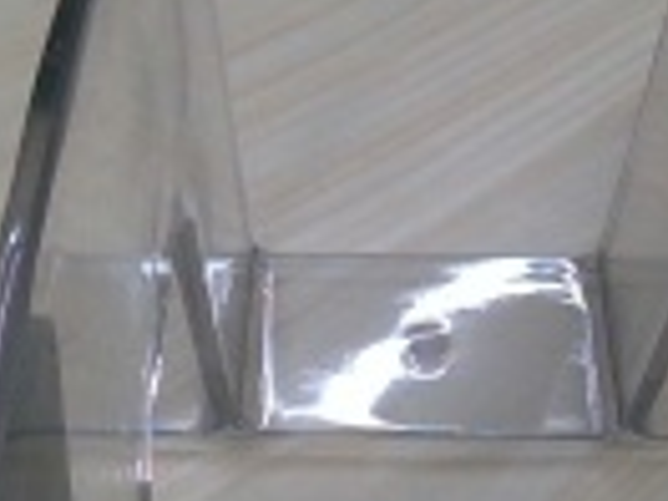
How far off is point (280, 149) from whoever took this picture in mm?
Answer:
approximately 275 mm
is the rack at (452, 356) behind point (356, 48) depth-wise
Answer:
no
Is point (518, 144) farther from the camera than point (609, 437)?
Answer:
yes
